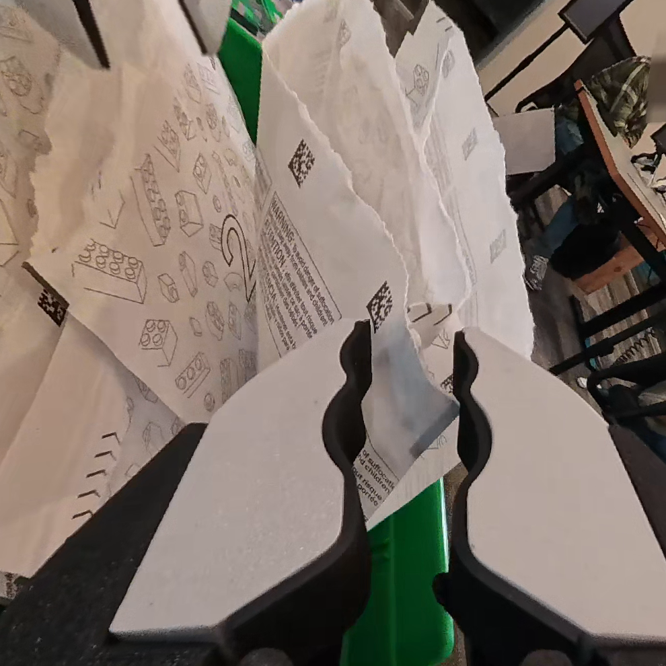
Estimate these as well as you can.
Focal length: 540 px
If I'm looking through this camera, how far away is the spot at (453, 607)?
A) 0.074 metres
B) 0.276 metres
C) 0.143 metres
A
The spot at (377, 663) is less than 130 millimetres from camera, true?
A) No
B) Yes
A
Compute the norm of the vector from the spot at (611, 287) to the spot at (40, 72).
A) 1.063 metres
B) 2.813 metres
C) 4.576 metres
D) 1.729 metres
C
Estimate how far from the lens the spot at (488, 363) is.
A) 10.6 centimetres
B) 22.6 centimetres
A
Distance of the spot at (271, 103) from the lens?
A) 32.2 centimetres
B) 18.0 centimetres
B
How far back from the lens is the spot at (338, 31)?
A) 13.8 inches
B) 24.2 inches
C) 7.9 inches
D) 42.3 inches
C
